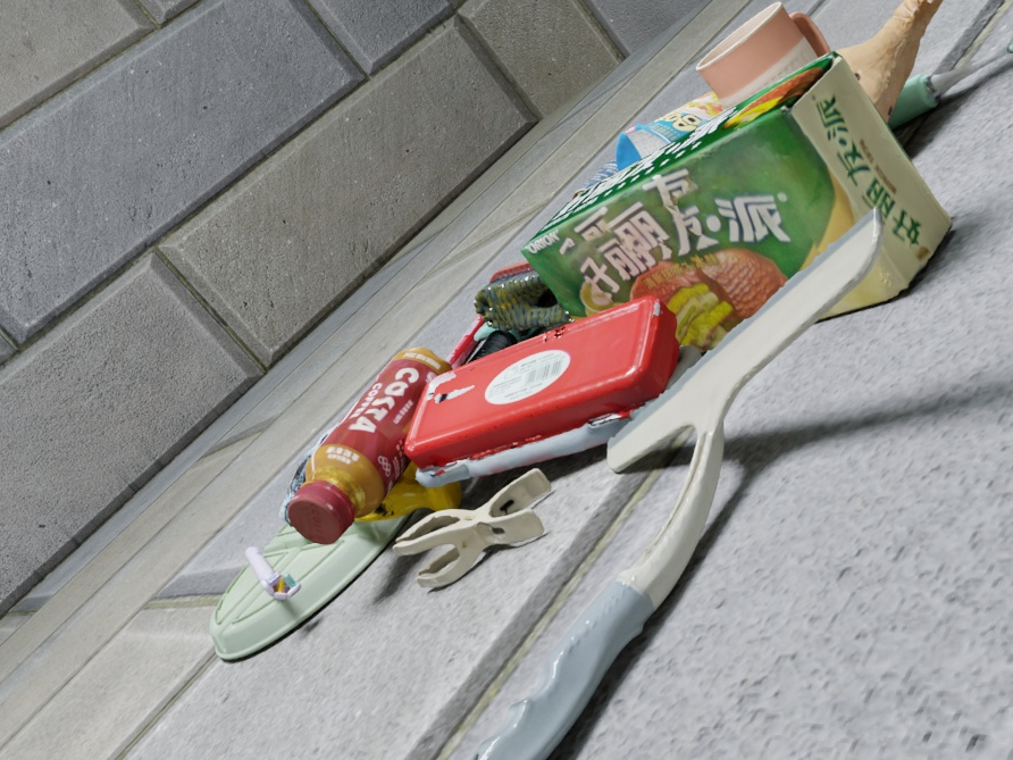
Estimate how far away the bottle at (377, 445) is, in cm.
72.8
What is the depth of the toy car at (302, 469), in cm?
86.2
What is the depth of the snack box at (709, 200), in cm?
61.2
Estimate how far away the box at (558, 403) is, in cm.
66.5
